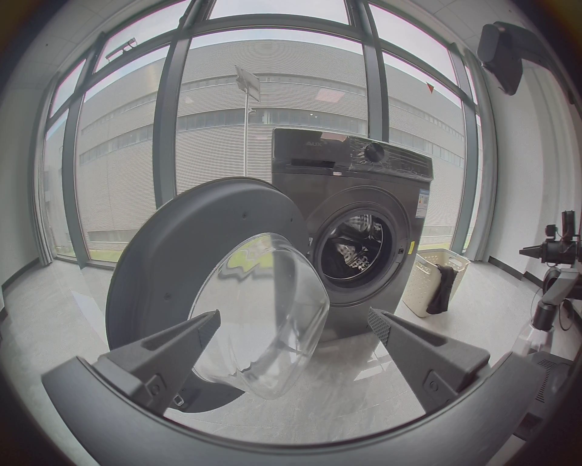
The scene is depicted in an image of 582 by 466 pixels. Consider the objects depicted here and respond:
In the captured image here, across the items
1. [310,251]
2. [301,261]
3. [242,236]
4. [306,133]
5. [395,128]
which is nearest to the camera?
[242,236]

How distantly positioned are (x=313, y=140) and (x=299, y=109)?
76.3cm

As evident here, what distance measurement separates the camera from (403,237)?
51.5 centimetres

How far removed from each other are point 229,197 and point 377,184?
44.0cm

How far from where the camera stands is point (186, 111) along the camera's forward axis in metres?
0.80

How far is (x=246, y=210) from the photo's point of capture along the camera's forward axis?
202mm

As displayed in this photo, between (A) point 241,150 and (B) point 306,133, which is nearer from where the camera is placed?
(B) point 306,133

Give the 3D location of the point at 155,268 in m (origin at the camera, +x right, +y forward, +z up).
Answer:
(-0.125, 0.116, -0.034)

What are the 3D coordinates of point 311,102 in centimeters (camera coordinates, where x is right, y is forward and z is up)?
(14.3, 87.4, 88.1)

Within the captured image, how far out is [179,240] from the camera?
13.3 centimetres

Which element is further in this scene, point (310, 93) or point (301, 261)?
point (310, 93)

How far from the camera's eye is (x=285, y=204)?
11.09 inches

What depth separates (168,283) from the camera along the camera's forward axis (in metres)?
0.13

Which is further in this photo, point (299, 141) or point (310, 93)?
point (310, 93)

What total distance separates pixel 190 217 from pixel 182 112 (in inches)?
48.75

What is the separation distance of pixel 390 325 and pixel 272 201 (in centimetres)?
22.2

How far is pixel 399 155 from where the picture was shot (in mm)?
413

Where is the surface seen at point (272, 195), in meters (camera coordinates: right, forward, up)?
(-0.028, 0.244, 0.059)

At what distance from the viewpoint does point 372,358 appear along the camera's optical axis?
0.53m

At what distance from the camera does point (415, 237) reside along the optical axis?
517 mm

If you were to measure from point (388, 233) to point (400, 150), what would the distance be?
290 millimetres

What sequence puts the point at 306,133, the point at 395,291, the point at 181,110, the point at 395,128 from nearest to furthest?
the point at 306,133 → the point at 395,291 → the point at 181,110 → the point at 395,128

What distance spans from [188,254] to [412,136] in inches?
62.80
